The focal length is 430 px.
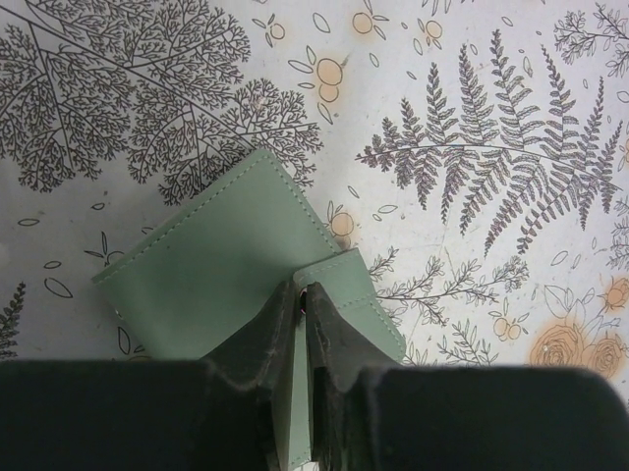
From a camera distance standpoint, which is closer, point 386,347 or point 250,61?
point 250,61

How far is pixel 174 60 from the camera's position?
0.471 feet

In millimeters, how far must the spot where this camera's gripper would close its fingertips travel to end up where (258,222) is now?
28

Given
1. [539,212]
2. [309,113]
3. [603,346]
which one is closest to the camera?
[309,113]

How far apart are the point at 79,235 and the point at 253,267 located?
5.9cm

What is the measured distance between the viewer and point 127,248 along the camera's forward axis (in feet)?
0.477

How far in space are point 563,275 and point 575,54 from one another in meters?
0.112

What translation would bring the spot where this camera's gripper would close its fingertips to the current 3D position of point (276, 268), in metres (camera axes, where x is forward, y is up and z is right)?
(0.002, 0.008, -0.008)

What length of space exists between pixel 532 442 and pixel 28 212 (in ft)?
0.492

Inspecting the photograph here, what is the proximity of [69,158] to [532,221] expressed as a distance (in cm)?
20.5

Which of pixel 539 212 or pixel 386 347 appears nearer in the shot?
pixel 386 347

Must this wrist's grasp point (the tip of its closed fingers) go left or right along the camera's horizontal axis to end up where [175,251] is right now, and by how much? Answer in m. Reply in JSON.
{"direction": "left", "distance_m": 0.041}

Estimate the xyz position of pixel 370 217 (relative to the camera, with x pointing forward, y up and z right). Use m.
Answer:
(0.180, 0.008, 0.023)

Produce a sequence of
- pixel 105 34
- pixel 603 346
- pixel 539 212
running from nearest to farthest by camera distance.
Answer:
pixel 105 34, pixel 539 212, pixel 603 346

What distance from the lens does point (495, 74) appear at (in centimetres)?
19.5

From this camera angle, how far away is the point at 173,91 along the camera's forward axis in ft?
0.475

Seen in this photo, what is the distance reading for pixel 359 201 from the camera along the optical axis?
177mm

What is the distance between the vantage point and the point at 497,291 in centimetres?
21.3

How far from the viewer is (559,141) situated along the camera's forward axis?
0.706ft

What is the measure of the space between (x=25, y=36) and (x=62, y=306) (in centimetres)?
8.6

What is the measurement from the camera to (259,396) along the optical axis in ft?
0.206

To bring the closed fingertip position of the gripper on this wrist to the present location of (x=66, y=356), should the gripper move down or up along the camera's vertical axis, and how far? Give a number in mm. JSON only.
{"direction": "down", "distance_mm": 22}

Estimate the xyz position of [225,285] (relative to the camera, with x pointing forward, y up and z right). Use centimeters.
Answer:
(14.7, -1.7, -3.1)

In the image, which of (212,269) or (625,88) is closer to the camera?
(212,269)

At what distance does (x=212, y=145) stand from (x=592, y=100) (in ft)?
0.637

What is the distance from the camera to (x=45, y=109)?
131mm

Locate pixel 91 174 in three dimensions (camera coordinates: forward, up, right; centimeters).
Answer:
(13.8, 2.0, -7.4)
